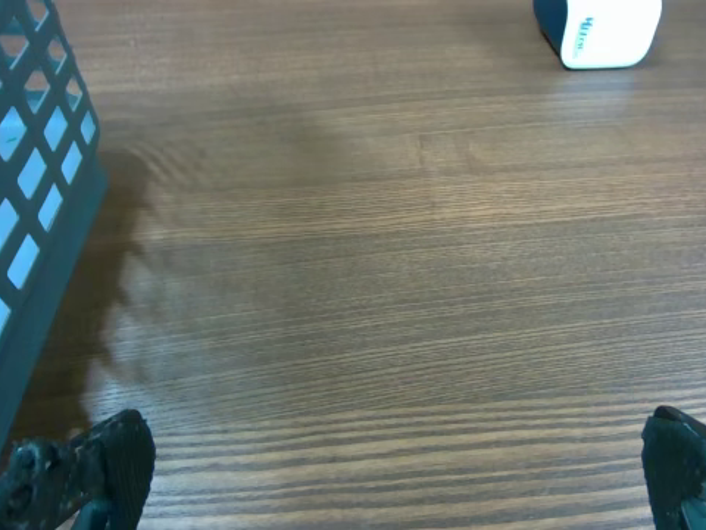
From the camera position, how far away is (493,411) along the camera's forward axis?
9.14 inches

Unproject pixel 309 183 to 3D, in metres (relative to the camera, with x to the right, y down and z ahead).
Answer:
(-0.030, -0.058, 0.343)

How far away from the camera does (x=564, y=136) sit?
368 millimetres

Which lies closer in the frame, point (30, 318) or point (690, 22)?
point (30, 318)

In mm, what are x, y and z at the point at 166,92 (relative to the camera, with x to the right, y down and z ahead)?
(-157, -147, 423)

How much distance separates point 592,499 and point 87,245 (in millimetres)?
317

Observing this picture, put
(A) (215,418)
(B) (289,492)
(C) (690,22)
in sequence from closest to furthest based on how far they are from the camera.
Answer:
(B) (289,492)
(A) (215,418)
(C) (690,22)

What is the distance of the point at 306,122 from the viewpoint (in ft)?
1.278

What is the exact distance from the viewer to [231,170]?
35.6 cm

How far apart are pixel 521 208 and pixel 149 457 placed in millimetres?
282

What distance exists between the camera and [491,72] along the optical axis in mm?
430

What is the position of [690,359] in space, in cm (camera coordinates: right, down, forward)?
(18.4, 5.2, 24.2)

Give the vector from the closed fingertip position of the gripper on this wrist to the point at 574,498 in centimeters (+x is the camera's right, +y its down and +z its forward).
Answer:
(9.1, 7.1, 11.0)

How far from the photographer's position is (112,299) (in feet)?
0.943

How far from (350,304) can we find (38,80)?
200 mm

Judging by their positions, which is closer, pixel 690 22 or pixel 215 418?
pixel 215 418

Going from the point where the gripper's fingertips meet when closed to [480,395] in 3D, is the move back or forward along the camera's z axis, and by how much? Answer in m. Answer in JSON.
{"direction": "forward", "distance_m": 0.143}

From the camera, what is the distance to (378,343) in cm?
26.0

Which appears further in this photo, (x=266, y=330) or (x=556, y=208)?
(x=556, y=208)

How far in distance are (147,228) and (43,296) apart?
0.079 m

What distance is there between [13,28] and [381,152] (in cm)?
22.0

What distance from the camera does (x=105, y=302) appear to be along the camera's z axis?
28.6 centimetres

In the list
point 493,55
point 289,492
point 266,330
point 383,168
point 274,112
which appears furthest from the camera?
point 493,55

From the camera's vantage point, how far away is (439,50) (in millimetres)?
457

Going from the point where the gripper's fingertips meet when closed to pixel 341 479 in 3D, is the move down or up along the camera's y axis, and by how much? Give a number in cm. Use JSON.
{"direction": "down", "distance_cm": 6.3}

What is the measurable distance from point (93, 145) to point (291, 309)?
16.6 cm

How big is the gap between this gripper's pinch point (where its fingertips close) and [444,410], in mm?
149
